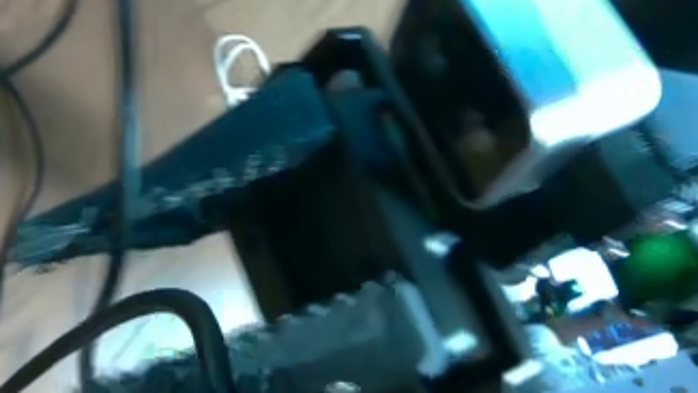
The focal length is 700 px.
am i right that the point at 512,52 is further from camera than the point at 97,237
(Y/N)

N.

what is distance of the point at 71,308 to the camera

Looks like 471 mm.

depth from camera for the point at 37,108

That's 512 mm.

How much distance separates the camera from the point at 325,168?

It's roughly 176 mm from the lens.

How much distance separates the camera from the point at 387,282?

Roughly 164 mm from the viewpoint.

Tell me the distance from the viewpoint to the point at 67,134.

It's about 541 mm away.

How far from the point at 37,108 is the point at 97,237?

They're about 414 mm apart.

